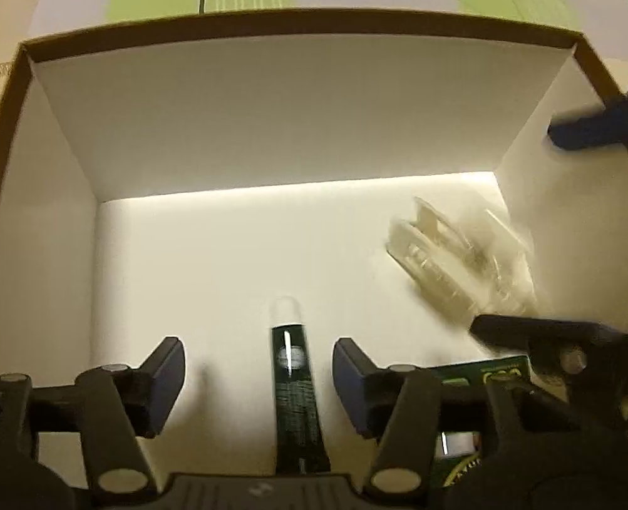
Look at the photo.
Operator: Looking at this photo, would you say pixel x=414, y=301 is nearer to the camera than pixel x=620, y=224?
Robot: no
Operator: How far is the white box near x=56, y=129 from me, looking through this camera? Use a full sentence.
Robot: In camera coordinates, the white box near x=56, y=129 has a depth of 6.6 inches.
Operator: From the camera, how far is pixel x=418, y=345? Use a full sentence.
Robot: The distance between the lens and pixel x=418, y=345 is 8.8 inches.
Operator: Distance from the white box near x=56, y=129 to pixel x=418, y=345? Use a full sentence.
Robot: Going straight from pixel x=418, y=345 to the white box near x=56, y=129 covers 7.6 inches.
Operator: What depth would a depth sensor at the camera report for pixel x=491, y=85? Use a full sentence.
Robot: Seen from the camera, pixel x=491, y=85 lies at a depth of 7.8 inches.
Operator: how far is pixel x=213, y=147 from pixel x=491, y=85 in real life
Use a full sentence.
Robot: As the crow flies, pixel x=491, y=85 to pixel x=213, y=147 is 5.3 inches.
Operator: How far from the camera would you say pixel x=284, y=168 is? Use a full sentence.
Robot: From the lens, pixel x=284, y=168 is about 9.3 inches away.
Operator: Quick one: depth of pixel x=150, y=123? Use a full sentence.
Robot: In this image, the depth of pixel x=150, y=123 is roughly 7.3 inches.
